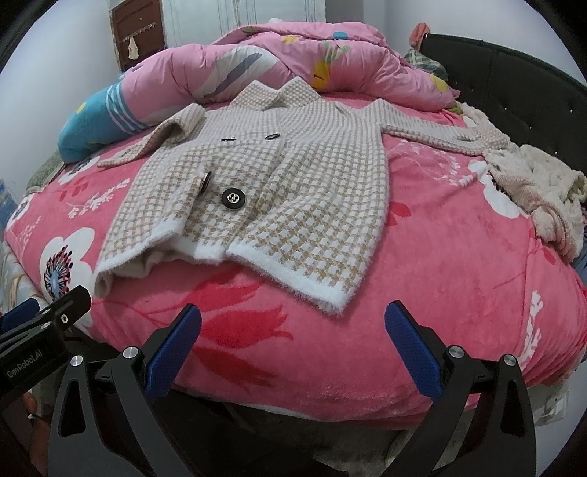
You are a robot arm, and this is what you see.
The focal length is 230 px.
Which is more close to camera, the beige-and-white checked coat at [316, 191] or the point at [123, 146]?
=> The beige-and-white checked coat at [316, 191]
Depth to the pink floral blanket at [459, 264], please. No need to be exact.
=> 204 mm
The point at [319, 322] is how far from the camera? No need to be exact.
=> 183 mm
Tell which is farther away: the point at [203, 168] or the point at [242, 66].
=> The point at [242, 66]
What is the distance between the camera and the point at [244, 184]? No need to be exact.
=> 264 mm
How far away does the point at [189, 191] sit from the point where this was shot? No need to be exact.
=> 219 mm
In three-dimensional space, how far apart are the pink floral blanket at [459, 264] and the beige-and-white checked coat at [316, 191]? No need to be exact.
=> 193 mm
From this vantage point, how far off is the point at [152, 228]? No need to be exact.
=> 215 mm
